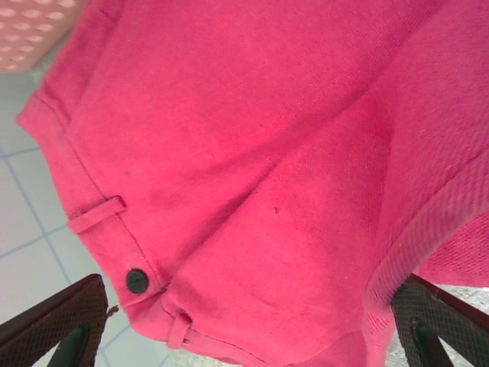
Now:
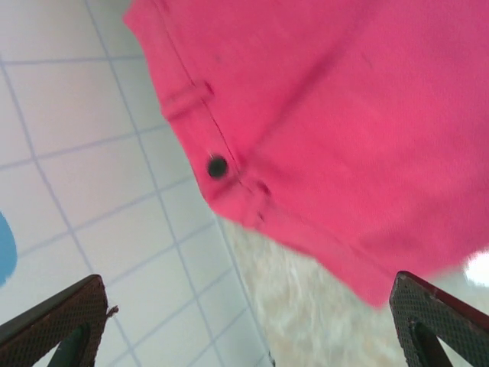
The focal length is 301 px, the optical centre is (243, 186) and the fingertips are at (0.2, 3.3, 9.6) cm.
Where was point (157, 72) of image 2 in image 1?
[61, 180]
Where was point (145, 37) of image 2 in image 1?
[44, 142]
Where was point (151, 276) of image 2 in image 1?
out of view
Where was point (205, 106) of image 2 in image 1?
[119, 219]
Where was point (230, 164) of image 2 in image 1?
[151, 279]
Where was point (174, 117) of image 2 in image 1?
[84, 231]
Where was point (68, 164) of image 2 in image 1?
out of view
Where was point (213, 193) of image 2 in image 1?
[135, 310]
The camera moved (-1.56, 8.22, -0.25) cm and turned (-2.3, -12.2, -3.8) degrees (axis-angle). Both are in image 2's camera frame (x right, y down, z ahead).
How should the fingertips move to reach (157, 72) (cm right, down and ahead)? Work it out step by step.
Match in image 1: (61, 180)
Lens distortion: small
With the camera's turn undone = (61, 180) rotated by (2.3, 12.2, 3.8) degrees = (140, 160)
Disparity in y = 160 - 72 = 88 px
Pixels from centre = 160 - 186 = -26 px
Depth = (focal length * move down - pixels from centre * move ahead) / disparity = (301 * 8.22 - (-26) * (-0.25)) / 88 = (2474.22 - 6.5) / 88 = 2467.72 / 88 = 28.0 cm
Right of the camera = (x - centre x) * depth / focal length = (157 - 243) * 28.0 / 301 = -8.0 cm
Down from the camera = (y - centre y) * depth / focal length = (72 - 186) * 28.0 / 301 = -10.6 cm
From the fingertips = (right, down, depth) - fingertips = (-8.0, -10.6, 28.0) - (0.2, 3.3, 9.6) = (-8.2, -13.9, 18.4) cm
If I closed now, would that point be between the fingertips? no
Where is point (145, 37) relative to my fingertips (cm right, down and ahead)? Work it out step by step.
Match in image 1: (44, 142)
Lens distortion: small
With the camera's turn undone = (44, 142) rotated by (2.3, 12.2, 3.8) degrees = (128, 125)
Disparity in y = 125 - 37 = 88 px
Pixels from centre = 125 - 186 = -61 px
Depth = (focal length * move down - pixels from centre * move ahead) / disparity = (301 * 8.22 - (-61) * (-0.25)) / 88 = (2474.22 - 15.25) / 88 = 2458.97 / 88 = 27.9 cm
Right of the camera ~ -9.2 cm
Down from the camera ~ -14.1 cm
From the fingertips = (right, down, depth) - fingertips = (-9.2, -14.1, 27.9) - (0.2, 3.3, 9.6) = (-9.4, -17.4, 18.3) cm
If I closed now, would that point be between the fingertips? no
